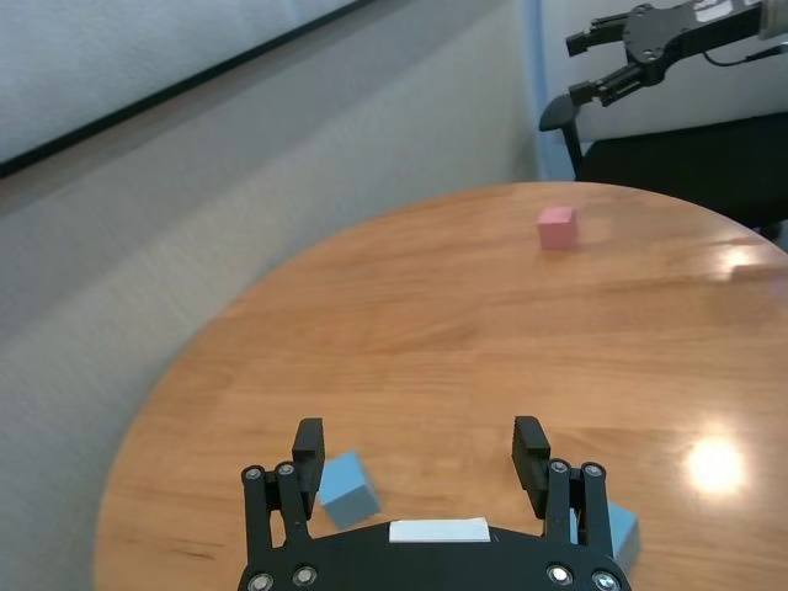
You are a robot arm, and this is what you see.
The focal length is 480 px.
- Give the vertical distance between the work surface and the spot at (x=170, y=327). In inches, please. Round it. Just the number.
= 1
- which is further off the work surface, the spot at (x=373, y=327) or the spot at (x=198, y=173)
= spot at (x=198, y=173)
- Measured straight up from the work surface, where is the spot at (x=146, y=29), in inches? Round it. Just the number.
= 12
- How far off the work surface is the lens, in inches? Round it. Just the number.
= 11
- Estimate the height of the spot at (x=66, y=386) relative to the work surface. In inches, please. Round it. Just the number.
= 2
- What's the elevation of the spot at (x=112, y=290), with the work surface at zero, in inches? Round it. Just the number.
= 4
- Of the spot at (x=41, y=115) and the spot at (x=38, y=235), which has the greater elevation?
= spot at (x=41, y=115)
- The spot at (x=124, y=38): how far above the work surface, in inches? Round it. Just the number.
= 12
